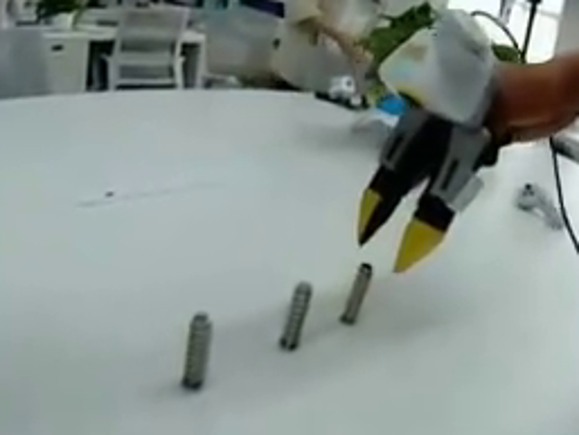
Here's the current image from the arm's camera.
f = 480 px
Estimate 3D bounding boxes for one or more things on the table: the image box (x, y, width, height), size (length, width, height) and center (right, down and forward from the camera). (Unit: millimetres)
1. small metal part: [182, 313, 30, 77], [14, 10, 56], [-61, 93, 298] mm

